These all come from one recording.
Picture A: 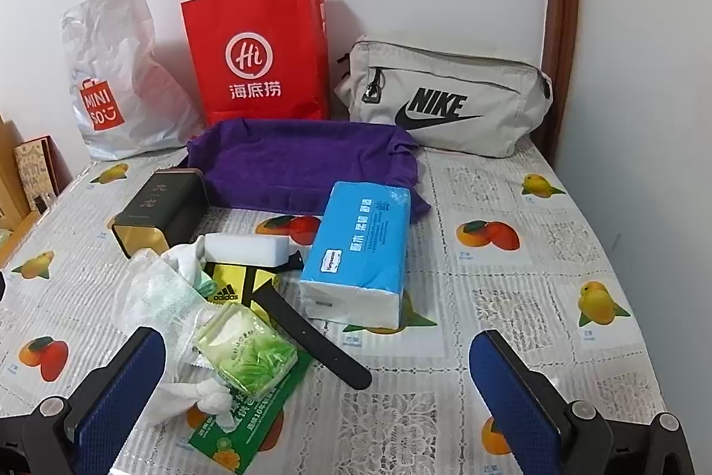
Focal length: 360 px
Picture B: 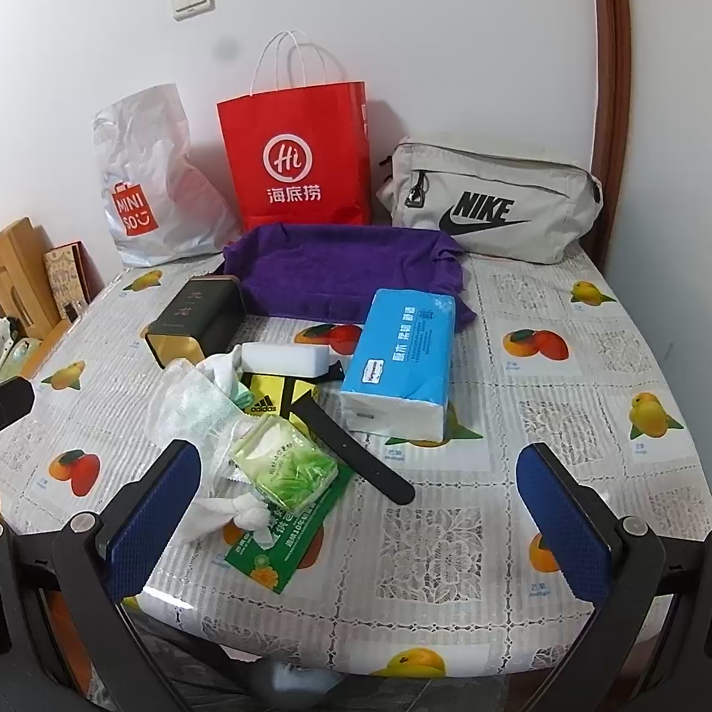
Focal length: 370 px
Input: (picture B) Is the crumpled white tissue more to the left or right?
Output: Left.
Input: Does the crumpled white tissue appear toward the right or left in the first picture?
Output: Left.
